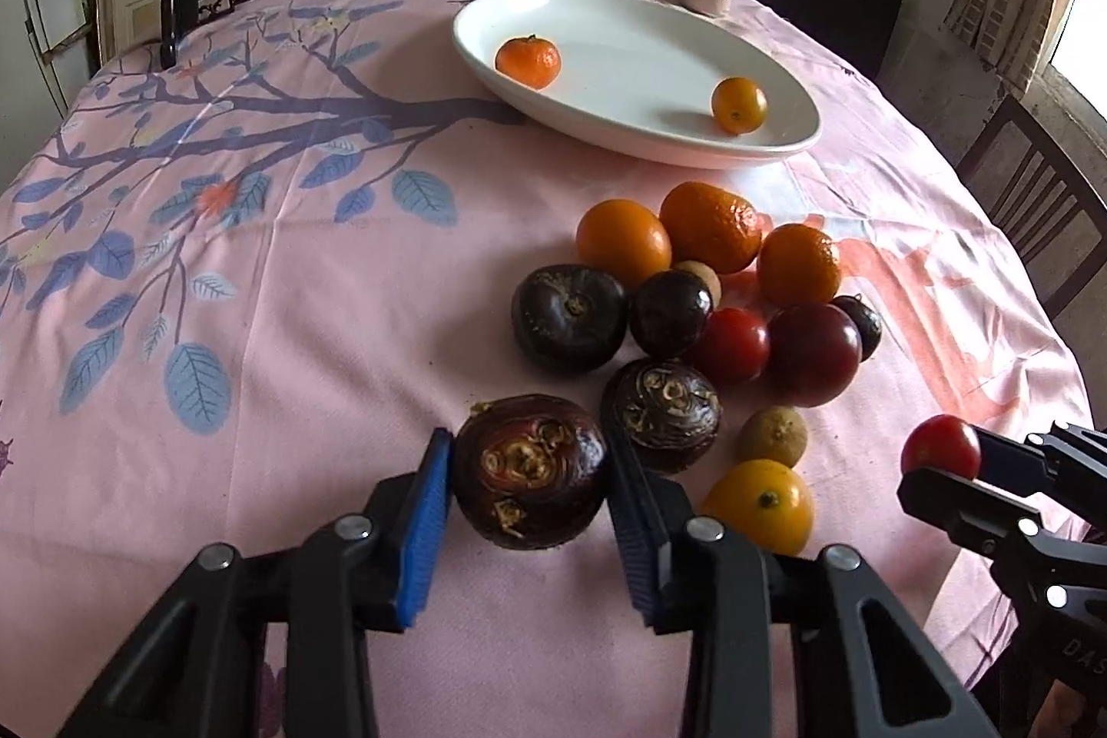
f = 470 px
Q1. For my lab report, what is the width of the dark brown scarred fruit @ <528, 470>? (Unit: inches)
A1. About 1.5 inches

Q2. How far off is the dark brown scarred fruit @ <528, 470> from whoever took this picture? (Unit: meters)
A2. About 0.104 meters

